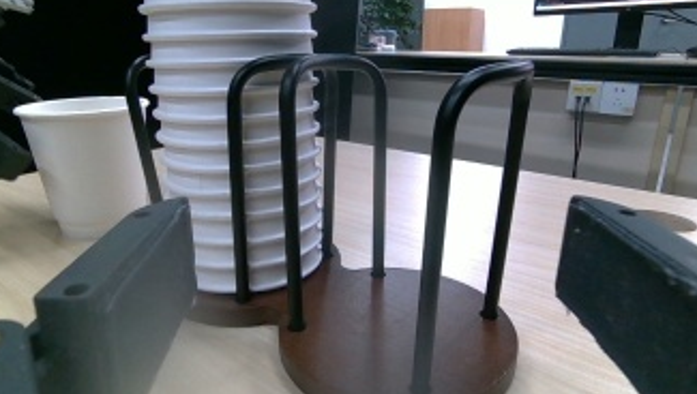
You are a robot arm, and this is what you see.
(1) Does the rack at (387, 347) lie farther from the camera than the cup at (84, 161)? Yes or no?
Solution: no
(2) Does the spot at pixel (316, 311) lie farther from the camera than the spot at pixel (453, 31)? Yes or no?
Solution: no
(3) Does the spot at pixel (569, 97) lie farther from the camera than the spot at pixel (414, 140)? Yes or no?
Solution: no
(4) Does the spot at pixel (213, 174) lie farther from the camera than the spot at pixel (689, 189)? Yes or no?
Solution: no
(5) depth from camera for the spot at pixel (93, 41)
Round it.
Solution: about 119 cm
(6) How much distance lies between the rack at (387, 347) and the spot at pixel (93, 41), point to point? Round it.
Solution: about 129 cm
